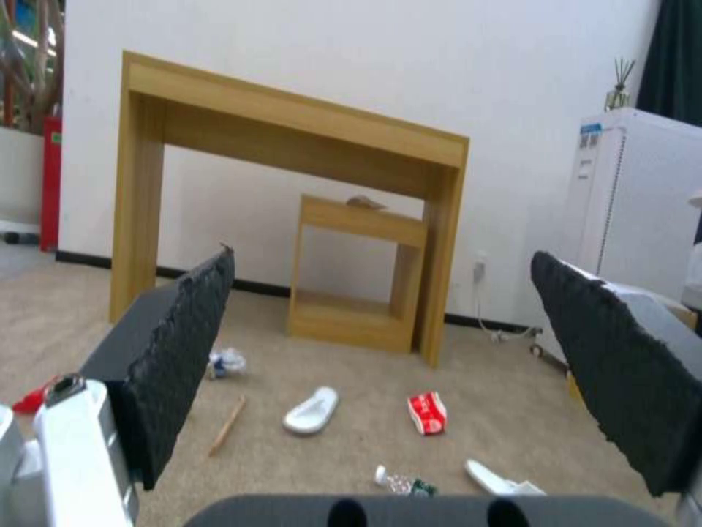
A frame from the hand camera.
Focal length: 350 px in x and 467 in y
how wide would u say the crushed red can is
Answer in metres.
0.108
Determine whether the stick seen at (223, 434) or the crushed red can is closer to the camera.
stick
